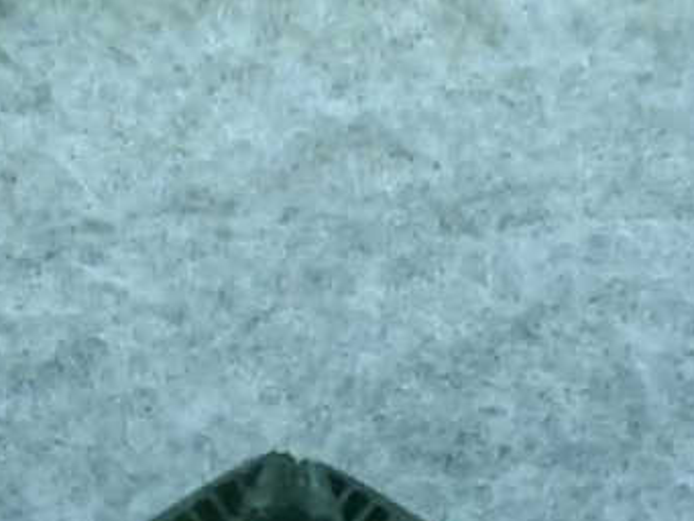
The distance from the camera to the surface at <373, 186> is 7 inches.
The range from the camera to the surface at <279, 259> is 6 inches.
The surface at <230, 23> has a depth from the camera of 7 inches.
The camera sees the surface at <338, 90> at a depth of 7 inches.
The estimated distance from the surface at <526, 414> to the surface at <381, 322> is 1 inch.
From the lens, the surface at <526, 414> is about 6 inches away.
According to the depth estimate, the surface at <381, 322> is 6 inches from the camera.
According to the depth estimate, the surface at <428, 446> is 6 inches from the camera.
